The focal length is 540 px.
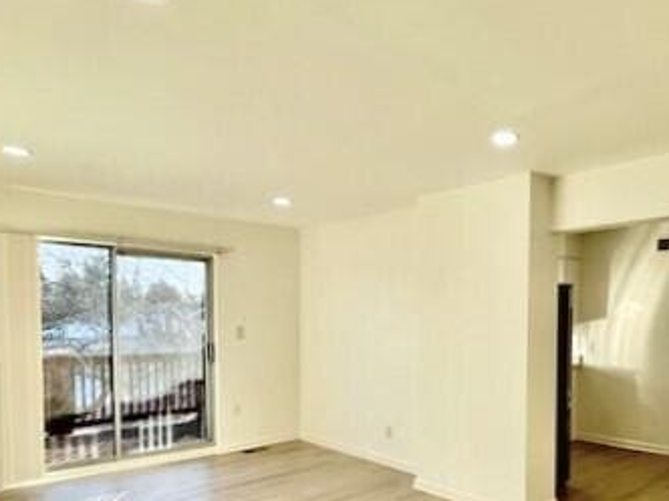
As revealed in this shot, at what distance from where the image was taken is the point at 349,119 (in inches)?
113

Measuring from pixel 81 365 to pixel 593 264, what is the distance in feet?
16.9

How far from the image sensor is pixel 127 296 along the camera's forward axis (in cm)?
544

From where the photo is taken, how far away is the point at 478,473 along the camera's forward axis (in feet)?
11.9

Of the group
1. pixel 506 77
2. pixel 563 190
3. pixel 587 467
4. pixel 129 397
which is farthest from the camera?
pixel 129 397

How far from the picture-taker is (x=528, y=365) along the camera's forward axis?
3.43 meters

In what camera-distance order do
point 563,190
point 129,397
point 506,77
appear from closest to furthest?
point 506,77
point 563,190
point 129,397

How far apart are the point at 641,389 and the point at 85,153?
205 inches

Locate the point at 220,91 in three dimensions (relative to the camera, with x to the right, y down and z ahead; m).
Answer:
(-0.46, -0.67, 2.67)

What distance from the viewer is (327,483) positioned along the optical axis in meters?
4.40

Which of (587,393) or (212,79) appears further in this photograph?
(587,393)

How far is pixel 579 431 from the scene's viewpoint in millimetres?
5520

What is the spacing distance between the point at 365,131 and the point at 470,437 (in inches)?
89.4

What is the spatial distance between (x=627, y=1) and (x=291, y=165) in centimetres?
248

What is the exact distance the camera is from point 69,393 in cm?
513

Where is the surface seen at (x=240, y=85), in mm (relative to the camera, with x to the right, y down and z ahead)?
(-359, -675, 2581)

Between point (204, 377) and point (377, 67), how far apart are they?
4.32 meters

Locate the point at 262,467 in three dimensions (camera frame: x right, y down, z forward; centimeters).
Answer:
(-64, 203, 498)

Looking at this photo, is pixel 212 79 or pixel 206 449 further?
pixel 206 449

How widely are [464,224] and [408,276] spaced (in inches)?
44.6

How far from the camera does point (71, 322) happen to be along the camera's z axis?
17.0 feet

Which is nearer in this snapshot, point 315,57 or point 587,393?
point 315,57

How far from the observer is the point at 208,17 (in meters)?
2.04
